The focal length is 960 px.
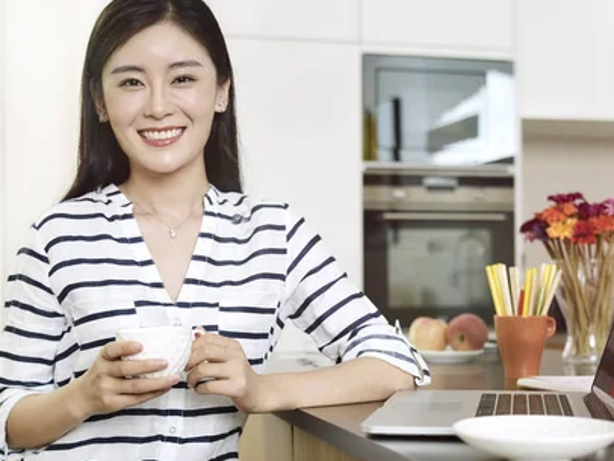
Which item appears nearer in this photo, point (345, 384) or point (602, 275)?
point (345, 384)

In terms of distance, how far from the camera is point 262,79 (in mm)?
2953

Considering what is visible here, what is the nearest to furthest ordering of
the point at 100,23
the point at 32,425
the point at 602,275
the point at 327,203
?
1. the point at 32,425
2. the point at 100,23
3. the point at 602,275
4. the point at 327,203

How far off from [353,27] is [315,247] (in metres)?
1.77

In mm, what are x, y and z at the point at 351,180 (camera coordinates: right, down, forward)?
(139, -156, 3039)

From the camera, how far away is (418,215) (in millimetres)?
3119

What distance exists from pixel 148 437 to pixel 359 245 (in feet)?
6.14

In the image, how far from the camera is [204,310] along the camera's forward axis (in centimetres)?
129

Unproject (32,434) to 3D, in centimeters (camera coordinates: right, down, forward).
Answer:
(-34, 25, 118)

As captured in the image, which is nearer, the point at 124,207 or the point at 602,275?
the point at 124,207

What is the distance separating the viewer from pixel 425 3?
10.2 ft

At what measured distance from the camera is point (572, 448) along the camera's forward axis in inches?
29.4

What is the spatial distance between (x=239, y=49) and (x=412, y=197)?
72 cm

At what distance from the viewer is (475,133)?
10.4 feet

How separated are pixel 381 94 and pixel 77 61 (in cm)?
95

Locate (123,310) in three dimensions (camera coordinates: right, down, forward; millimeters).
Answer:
(-241, 105, 1252)

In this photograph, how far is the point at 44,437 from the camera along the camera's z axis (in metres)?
1.18

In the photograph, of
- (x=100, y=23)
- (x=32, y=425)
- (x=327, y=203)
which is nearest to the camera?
(x=32, y=425)

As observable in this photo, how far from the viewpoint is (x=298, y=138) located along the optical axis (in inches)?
118

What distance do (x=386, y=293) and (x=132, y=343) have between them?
6.95 ft

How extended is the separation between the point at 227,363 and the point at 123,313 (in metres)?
0.21

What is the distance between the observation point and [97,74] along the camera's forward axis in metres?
1.41

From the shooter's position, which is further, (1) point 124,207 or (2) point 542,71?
(2) point 542,71
